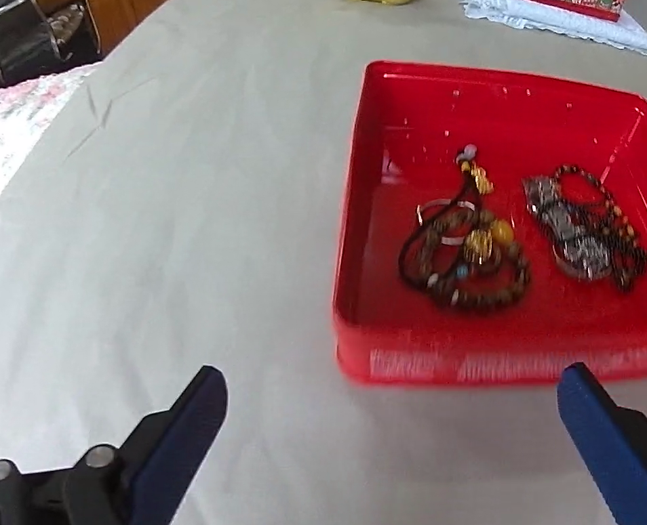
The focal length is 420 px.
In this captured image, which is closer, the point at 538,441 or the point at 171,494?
the point at 171,494

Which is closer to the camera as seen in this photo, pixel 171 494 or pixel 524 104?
pixel 171 494

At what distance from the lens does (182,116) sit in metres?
0.384

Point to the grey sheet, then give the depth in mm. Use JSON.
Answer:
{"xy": [188, 194], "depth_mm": 318}

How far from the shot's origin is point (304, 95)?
0.385 metres

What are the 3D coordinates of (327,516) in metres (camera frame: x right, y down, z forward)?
(-0.003, 0.127, 0.181)

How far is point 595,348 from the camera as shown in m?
0.163

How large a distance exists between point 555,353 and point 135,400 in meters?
0.233

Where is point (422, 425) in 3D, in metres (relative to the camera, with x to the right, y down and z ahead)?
(0.050, 0.087, 0.205)

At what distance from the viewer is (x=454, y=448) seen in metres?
0.195

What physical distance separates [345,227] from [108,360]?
0.583 ft

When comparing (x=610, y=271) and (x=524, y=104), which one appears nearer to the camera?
(x=610, y=271)

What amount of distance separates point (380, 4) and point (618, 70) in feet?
1.191

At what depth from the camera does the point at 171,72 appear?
0.445 metres

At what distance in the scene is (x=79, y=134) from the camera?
0.394 metres

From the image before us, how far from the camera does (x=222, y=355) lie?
0.783 ft

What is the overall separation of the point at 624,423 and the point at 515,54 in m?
0.499

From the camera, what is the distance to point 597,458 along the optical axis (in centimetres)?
7.4

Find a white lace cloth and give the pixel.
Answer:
(568,22)
